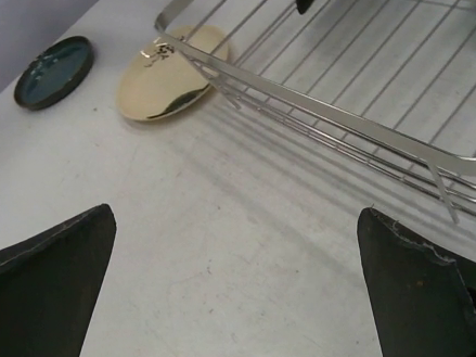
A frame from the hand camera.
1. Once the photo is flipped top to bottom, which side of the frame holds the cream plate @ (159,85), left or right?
left
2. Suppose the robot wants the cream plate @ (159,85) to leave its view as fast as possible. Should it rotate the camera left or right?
right
